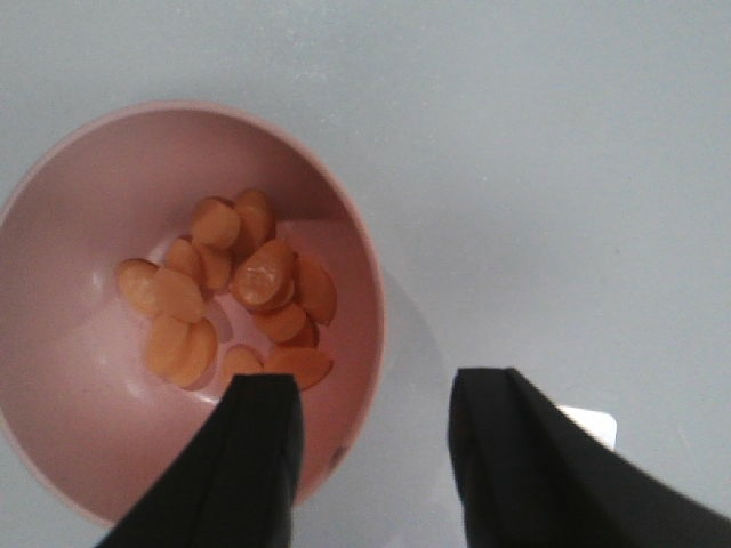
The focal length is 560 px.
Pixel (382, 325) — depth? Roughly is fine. It's roughly 19 cm from the lens.
